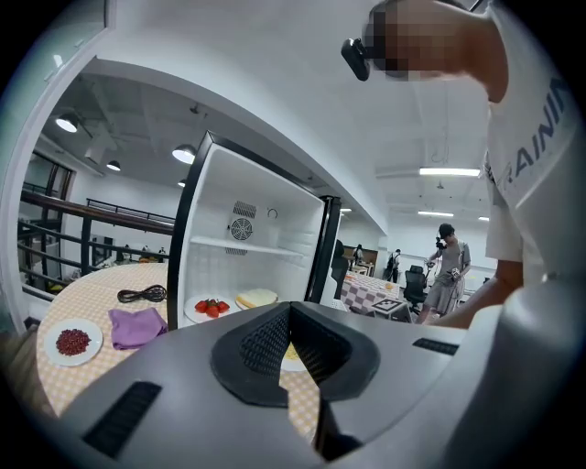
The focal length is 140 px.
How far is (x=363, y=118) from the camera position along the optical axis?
1.96 metres

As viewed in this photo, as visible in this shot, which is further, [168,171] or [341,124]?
[168,171]

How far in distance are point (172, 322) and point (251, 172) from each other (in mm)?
381

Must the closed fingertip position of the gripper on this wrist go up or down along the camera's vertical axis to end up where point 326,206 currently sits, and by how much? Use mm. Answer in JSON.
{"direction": "up", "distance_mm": 155}

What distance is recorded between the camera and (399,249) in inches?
188.66

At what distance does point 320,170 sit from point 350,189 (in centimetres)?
85.0

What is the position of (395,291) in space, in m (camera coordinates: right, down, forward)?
(1.104, 0.588, 1.194)

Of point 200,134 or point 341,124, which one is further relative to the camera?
point 200,134

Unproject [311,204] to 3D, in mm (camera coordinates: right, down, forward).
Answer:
(76, -110, 475)

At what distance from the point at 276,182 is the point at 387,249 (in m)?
6.36

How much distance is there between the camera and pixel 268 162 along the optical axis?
11.99 inches

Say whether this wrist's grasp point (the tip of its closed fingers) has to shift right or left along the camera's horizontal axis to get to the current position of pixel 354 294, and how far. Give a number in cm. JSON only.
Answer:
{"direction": "right", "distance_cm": 64.7}

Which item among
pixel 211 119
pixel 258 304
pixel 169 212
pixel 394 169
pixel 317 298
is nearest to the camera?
pixel 258 304

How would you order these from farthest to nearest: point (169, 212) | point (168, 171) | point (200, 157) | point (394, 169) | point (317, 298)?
point (169, 212)
point (168, 171)
point (394, 169)
point (317, 298)
point (200, 157)

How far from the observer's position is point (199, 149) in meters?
0.21

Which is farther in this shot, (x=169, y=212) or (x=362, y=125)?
(x=169, y=212)

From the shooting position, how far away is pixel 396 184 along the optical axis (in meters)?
3.44

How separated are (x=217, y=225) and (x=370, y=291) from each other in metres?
1.38

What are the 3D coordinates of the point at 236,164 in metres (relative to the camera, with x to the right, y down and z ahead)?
(-0.120, -0.161, 0.280)

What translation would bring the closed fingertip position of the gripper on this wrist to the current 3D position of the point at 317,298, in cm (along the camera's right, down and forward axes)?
(8.8, 16.7, 35.0)

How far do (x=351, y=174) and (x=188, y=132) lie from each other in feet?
12.03

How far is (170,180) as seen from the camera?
13.091 ft

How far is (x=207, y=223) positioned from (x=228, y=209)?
0.09 meters

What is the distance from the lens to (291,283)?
20.07 inches

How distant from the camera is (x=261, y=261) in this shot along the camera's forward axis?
0.58 m

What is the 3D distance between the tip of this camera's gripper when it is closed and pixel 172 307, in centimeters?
27.2

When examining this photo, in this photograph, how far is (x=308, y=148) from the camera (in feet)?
5.02
